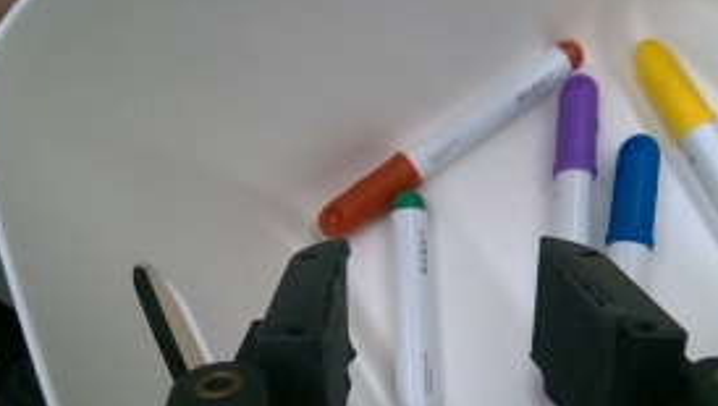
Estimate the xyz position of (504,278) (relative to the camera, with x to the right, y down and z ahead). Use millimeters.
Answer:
(58, 30, 223)

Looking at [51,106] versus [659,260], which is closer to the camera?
[51,106]

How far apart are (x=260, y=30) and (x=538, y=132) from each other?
12.8cm

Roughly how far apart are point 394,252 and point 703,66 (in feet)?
0.491

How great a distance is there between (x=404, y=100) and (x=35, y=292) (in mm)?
154

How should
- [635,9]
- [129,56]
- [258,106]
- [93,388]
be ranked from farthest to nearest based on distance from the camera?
[635,9]
[258,106]
[129,56]
[93,388]

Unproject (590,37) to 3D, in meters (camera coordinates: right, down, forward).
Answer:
(0.100, -0.071, 0.244)

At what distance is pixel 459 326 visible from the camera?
0.221 m

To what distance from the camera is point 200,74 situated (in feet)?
0.547

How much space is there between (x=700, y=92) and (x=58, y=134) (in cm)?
23.1

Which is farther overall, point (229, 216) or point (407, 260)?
point (407, 260)

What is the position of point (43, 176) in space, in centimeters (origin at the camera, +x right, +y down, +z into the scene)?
(-6.8, -0.5, 12.8)

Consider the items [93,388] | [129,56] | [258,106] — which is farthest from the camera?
[258,106]

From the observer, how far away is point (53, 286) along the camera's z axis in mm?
110

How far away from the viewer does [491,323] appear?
218mm

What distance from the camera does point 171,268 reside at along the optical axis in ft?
0.514

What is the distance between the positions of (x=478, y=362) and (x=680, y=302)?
0.079 meters

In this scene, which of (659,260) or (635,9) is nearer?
(659,260)

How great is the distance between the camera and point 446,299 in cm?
22.5

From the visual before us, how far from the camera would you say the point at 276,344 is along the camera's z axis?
0.071 meters

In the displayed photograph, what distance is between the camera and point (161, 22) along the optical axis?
15.0 cm

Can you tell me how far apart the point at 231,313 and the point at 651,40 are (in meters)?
0.203

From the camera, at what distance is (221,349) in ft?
0.525
